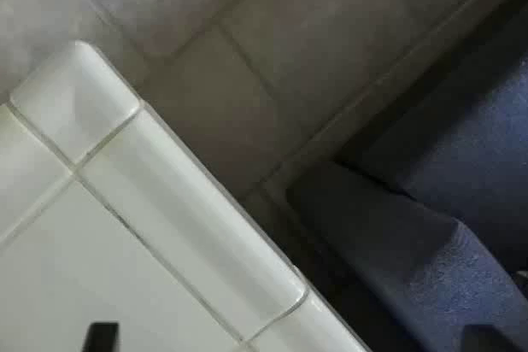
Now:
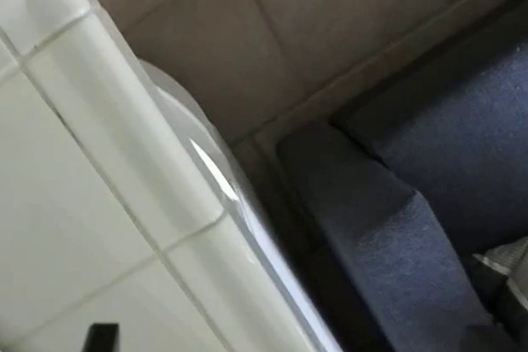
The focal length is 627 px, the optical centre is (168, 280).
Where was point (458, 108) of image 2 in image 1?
[475, 129]
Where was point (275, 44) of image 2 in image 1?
[267, 94]
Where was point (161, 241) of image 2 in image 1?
[245, 331]
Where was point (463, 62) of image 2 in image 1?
[468, 84]
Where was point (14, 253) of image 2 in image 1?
out of view
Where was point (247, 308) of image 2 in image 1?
out of view
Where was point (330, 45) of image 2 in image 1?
[321, 87]
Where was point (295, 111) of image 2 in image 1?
[298, 156]
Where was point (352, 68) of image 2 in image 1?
[347, 105]
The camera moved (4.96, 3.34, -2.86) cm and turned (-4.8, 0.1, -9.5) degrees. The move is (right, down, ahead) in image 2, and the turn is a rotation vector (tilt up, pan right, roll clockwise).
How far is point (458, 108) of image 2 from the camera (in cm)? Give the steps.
Same point in image 1: (475, 129)
Lens distortion: small
Corrected for the turn = (475, 129) rotated by (4.8, -0.1, 9.5) degrees = (505, 127)
Shift in x = 505 - 458 = 47 px
Pixels from centre = 505 - 168 = 337 px
Depth = (focal length * move right - pixels from centre * move ahead) / shift = (627 * 4.96 - 337 * (-2.86)) / 47 = (3109.92 - (-963.82)) / 47 = 4073.74 / 47 = 86.7 cm
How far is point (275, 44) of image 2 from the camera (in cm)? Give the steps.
Same point in image 1: (267, 94)
Lens distortion: small
Corrected for the turn = (267, 94) rotated by (4.8, -0.1, 9.5) degrees = (303, 55)
Shift in x = 303 - 275 = 28 px
Pixels from centre = 303 - 168 = 135 px
Depth = (focal length * move right - pixels from centre * move ahead) / shift = (627 * 4.96 - 135 * (-2.86)) / 28 = (3109.92 - (-386.1)) / 28 = 3496.02 / 28 = 124.9 cm
